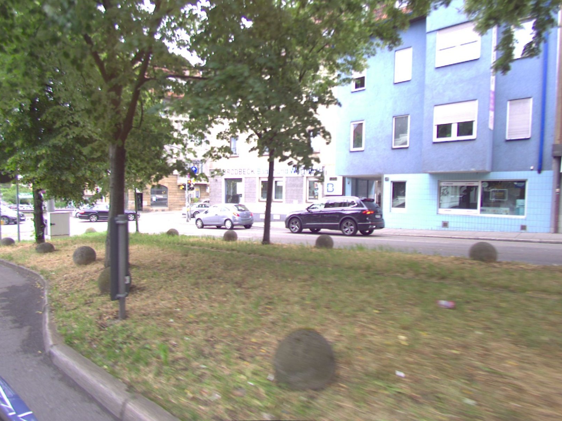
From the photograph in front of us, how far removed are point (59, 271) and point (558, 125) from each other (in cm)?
1756

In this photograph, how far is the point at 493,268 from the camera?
5.77 m

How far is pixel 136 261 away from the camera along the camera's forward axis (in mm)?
7689

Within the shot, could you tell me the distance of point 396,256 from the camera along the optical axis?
744cm

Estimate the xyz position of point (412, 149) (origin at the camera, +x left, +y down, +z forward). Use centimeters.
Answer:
(-659, -296, 1766)

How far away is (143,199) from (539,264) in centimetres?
4011

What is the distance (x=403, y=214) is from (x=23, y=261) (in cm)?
1583

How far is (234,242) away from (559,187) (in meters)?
13.0

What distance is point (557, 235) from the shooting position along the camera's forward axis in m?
13.5

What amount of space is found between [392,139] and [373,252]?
11.7 metres

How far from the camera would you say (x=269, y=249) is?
29.8 feet

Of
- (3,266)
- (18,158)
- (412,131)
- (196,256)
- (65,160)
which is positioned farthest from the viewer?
(412,131)

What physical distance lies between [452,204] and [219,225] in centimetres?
1206

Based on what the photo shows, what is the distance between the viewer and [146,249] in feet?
30.3

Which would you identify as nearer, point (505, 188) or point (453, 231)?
point (505, 188)

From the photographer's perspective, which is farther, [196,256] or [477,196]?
[477,196]

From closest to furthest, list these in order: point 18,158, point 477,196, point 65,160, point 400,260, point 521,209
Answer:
point 400,260 → point 65,160 → point 18,158 → point 521,209 → point 477,196

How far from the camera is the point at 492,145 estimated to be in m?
15.3

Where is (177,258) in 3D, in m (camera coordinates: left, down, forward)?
(2.33, 1.05, 7.83)

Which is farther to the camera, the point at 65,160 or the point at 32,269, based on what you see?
the point at 65,160

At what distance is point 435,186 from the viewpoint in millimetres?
17000

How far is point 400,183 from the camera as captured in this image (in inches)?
839

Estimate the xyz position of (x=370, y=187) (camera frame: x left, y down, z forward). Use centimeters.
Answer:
(-663, -169, 2624)
